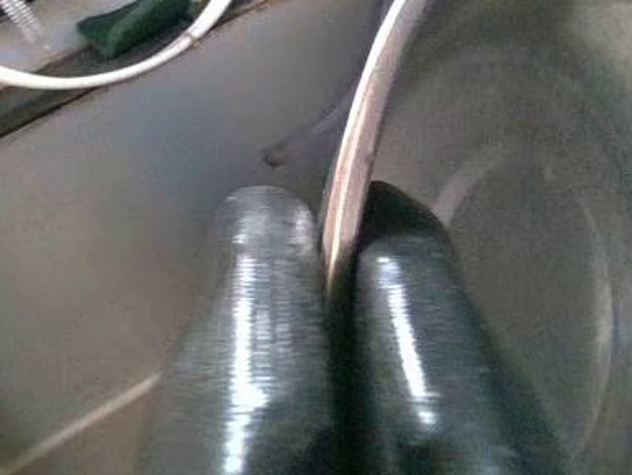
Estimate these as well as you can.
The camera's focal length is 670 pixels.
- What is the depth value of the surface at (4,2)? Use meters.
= 0.325
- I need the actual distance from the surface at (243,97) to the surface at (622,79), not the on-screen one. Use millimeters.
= 278
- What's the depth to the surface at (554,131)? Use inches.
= 6.7
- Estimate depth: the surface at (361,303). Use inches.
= 2.9
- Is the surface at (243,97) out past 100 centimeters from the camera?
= No.
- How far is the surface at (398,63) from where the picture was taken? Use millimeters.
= 83
